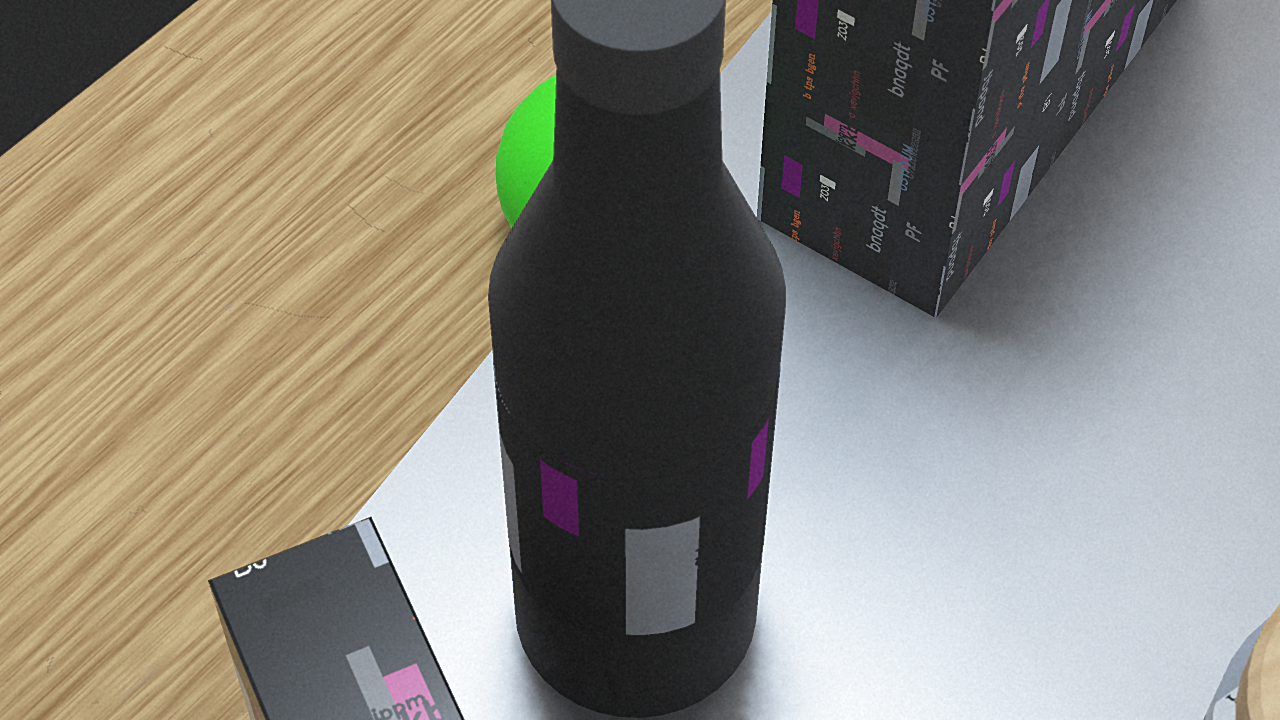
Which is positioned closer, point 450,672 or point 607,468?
point 607,468

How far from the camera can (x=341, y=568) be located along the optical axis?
515 mm

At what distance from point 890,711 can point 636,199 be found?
200 millimetres

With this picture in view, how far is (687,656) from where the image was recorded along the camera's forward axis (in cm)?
57.5

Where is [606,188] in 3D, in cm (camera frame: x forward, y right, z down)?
(44.5, -0.6, -3.1)

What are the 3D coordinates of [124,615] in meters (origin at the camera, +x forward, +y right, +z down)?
(0.613, -0.128, 0.063)

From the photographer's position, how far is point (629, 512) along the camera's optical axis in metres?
0.513

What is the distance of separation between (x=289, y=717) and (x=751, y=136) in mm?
259

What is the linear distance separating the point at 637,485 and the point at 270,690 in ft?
0.278

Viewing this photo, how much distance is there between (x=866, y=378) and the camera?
650mm

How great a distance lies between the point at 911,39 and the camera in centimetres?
58.0

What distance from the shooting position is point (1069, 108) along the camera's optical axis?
0.671 metres

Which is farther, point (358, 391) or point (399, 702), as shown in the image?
point (358, 391)

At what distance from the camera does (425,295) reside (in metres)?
0.665

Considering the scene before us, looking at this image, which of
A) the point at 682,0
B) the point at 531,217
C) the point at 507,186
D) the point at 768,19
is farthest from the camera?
the point at 768,19

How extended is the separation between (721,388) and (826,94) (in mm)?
154

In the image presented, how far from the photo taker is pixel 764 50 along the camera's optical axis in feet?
2.332
